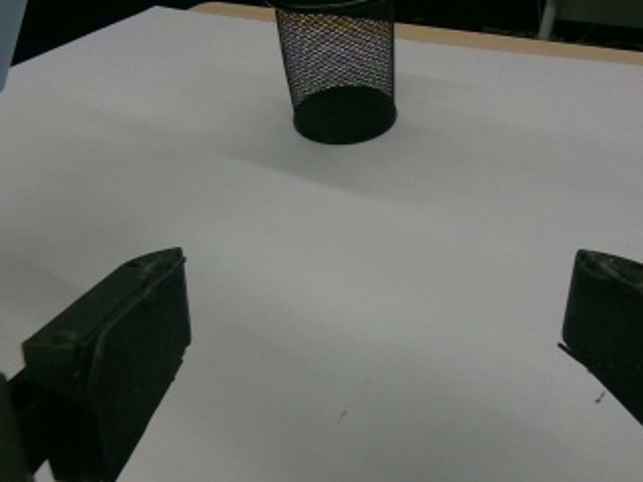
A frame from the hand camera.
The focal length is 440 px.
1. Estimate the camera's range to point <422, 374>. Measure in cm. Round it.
19 cm
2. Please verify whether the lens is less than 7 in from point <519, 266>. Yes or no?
No
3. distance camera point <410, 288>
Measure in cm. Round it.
22 cm
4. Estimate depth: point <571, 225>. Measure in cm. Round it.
24 cm
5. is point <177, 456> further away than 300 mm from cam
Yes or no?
No
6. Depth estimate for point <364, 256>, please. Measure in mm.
243 mm
